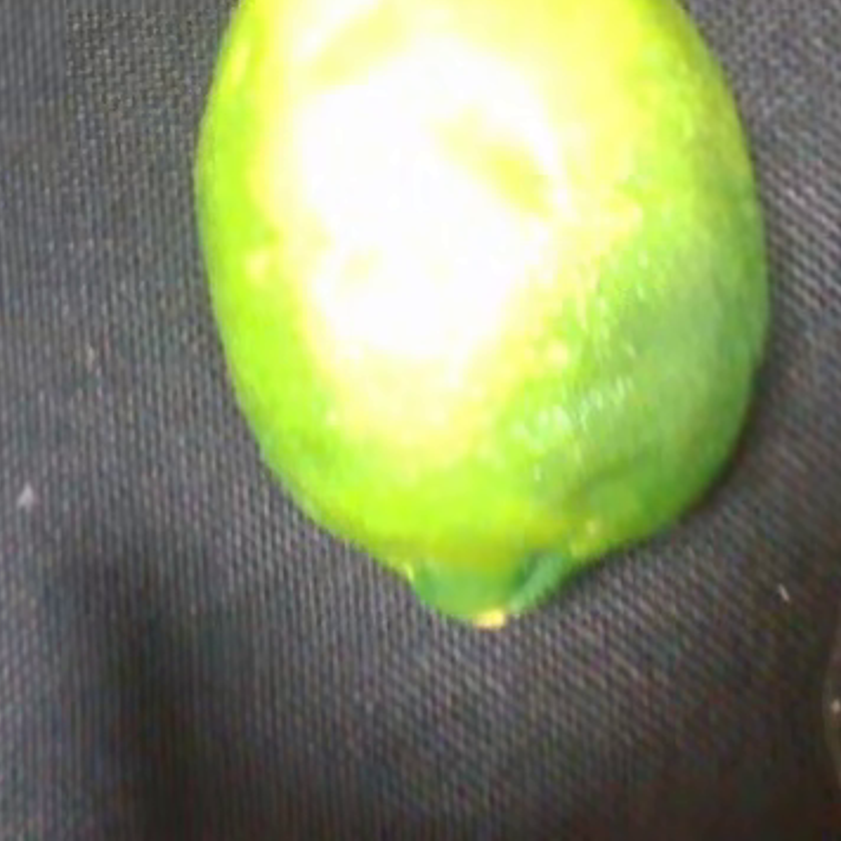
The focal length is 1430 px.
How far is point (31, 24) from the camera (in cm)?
20.2
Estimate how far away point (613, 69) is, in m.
0.144
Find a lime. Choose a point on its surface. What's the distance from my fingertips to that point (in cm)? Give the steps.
Where the fingertips would meet: pixel (270, 632), depth ~ 12.4 cm
Lime: pixel (483, 220), depth ~ 14.1 cm
Ahead = object depth - fingertip depth = 14.1 - 12.4 = 1.7 cm
Right of the fingertips ~ 2.1 cm
Down from the fingertips ~ -3.6 cm
Distance = sqrt(ahead**2 + right**2 + down**2) = sqrt(1.7**2 + 2.1**2 + (-3.6)**2) = 4.5 cm
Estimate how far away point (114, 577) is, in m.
0.197
